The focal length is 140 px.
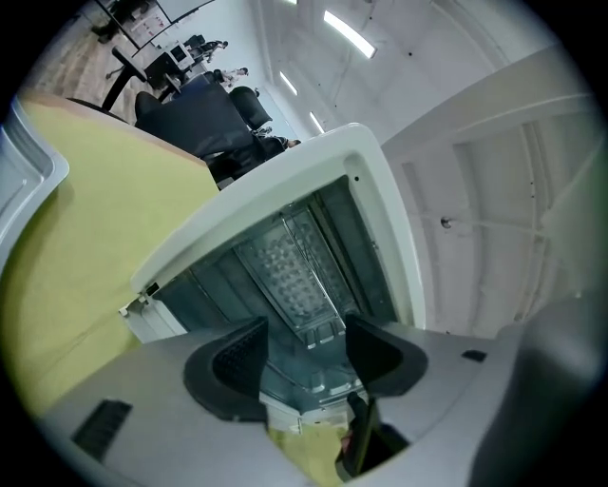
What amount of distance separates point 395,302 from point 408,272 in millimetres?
39

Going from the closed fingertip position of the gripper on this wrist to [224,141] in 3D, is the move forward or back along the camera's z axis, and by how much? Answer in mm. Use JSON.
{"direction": "forward", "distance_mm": 513}

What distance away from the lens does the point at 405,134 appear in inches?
38.89

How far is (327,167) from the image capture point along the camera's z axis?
0.289ft

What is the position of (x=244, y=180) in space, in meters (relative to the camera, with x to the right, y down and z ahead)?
(-0.039, -0.041, 0.082)

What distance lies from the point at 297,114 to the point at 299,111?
11.8 cm

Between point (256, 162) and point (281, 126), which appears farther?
point (281, 126)

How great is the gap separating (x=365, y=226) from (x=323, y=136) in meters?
0.07

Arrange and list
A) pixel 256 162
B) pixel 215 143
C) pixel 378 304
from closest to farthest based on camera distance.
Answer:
pixel 378 304
pixel 215 143
pixel 256 162

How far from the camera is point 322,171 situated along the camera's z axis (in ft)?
0.29

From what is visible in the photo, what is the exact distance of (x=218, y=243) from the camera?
102mm

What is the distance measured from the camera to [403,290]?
11.2 cm

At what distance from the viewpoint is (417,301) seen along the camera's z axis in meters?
0.11

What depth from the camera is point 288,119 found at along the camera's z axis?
3993 millimetres

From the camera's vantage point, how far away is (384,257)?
0.11m

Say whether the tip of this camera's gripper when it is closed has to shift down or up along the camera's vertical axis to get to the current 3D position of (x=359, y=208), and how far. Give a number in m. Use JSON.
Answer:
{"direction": "up", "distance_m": 0.081}

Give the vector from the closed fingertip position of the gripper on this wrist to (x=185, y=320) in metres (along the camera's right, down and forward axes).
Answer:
(-0.152, 0.036, 0.021)

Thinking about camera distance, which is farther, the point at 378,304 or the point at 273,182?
the point at 378,304

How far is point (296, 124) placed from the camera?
4103mm

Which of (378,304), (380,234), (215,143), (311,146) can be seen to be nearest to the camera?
(311,146)

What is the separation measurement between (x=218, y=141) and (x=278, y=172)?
865 millimetres

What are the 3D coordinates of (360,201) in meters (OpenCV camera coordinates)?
(0.040, -0.032, 0.098)

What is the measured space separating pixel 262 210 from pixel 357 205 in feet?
0.23

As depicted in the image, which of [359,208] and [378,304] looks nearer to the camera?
[359,208]

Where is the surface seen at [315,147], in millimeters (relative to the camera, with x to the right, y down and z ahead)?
(6, -62, 80)

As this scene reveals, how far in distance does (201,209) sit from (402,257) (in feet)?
0.50

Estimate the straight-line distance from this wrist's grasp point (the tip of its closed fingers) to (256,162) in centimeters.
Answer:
132.2
